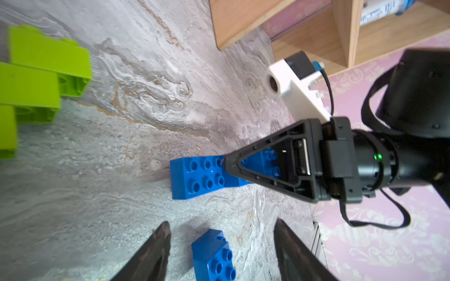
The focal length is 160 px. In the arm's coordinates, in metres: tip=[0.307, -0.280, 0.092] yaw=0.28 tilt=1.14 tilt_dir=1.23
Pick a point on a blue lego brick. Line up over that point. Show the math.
Blue lego brick: pixel (196, 173)
Going straight down, the gripper lands at: (152, 218)
Error right in the picture ≈ 0.011 m
Error up in the picture ≈ 0.035 m
Picture right, in the arm's axes = (cos(yaw), sin(yaw)) = (cos(0.28), sin(0.28)) = (0.961, 0.276)
Picture up, in the arm's axes = (-sin(yaw), cos(yaw)) = (-0.276, 0.961)
Move = error right × picture right + error up × picture up = 0.011 × (0.961, 0.276) + 0.035 × (-0.276, 0.961) = (0.001, 0.037) m
Target = tip + move = (0.307, -0.280) + (0.001, 0.037) = (0.308, -0.243) m
Length of the move = √(0.001² + 0.037²) = 0.037 m
Lined up before the move (within 0.02 m)? 0.037 ≥ 0.02, so no
